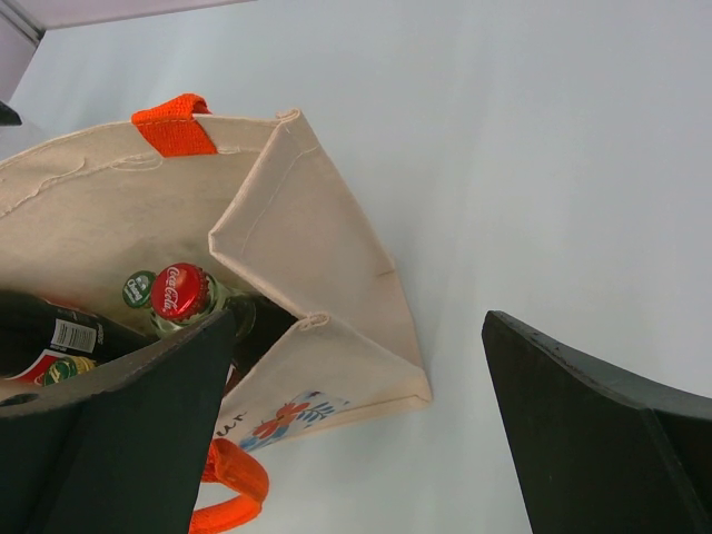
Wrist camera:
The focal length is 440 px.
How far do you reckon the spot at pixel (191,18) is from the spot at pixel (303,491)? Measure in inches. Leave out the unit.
27.4

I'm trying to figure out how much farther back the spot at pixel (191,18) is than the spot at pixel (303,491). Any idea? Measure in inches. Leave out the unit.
11.8

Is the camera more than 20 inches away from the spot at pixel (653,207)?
no

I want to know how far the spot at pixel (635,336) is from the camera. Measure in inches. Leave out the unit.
13.8

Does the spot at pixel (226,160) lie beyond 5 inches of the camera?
yes

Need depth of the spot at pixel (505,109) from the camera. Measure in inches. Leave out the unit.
18.2

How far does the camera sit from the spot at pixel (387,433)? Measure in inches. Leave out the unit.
14.8

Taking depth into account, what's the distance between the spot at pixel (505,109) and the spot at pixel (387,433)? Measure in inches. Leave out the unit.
13.8

